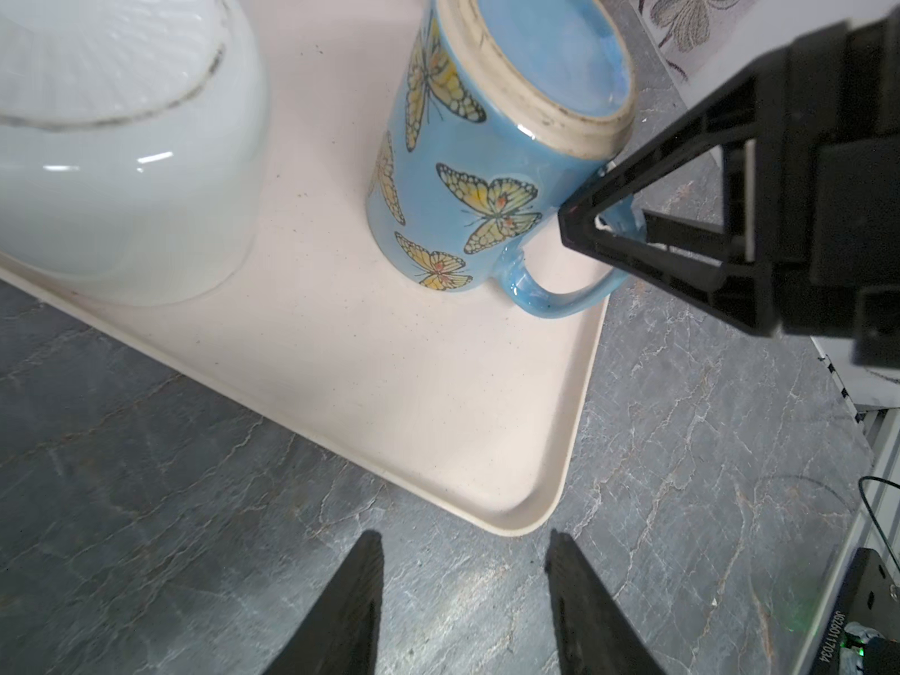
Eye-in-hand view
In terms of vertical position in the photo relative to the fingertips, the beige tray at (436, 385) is further up.
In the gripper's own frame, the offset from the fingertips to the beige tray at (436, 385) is 1.5 cm to the left, 2.3 cm down and 10.1 cm forward.
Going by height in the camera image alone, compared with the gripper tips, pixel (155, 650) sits lower.
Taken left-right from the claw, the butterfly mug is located 1.5 cm to the right.
